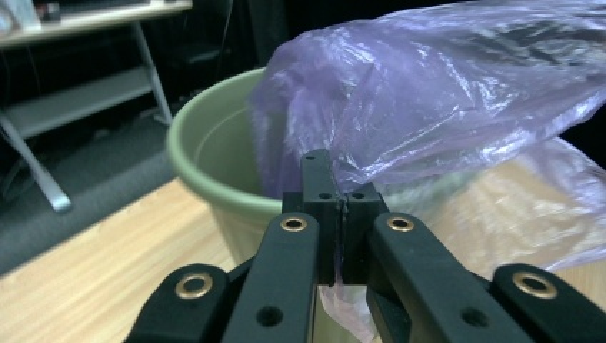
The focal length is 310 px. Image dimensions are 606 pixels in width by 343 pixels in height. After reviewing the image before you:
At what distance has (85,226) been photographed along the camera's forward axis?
134.2 centimetres

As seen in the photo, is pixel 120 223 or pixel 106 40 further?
pixel 106 40

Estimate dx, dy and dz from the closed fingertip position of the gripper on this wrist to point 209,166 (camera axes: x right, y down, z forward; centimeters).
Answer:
(-8.7, -1.2, 14.2)

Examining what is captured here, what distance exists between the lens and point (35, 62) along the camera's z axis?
1.55 meters

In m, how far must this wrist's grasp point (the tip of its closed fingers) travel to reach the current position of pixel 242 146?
0.20

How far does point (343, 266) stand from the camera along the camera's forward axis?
8.7 centimetres

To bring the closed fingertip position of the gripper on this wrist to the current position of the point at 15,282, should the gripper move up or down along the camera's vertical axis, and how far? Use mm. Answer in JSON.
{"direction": "down", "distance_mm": 119}

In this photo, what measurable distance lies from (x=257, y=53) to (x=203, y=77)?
0.70 m

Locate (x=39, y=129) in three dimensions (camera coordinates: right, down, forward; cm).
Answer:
(-132.0, -21.2, 153.9)

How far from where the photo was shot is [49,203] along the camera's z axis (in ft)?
4.81

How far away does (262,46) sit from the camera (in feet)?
4.88

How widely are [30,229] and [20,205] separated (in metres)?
0.23

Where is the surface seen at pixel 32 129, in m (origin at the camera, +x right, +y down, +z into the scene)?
(-1.334, -0.209, 1.514)

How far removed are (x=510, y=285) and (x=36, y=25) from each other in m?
1.60

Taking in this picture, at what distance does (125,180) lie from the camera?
1589 millimetres

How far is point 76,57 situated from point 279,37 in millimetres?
1162

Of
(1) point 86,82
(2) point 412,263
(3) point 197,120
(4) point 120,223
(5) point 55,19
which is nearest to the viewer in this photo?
(2) point 412,263

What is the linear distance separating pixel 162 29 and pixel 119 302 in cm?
212.9

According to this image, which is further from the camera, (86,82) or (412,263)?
(86,82)

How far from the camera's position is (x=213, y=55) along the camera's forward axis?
1.88 meters

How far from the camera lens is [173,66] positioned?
1.90 meters

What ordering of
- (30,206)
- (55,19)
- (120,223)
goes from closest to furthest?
1. (120,223)
2. (55,19)
3. (30,206)

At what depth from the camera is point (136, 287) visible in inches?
13.35

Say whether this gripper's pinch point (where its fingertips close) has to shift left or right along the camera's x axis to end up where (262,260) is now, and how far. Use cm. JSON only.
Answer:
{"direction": "left", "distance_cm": 1.7}

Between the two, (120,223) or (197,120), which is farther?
(120,223)

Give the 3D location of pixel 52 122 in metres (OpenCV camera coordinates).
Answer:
(-1.287, -0.254, 1.577)

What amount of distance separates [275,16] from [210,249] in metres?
1.29
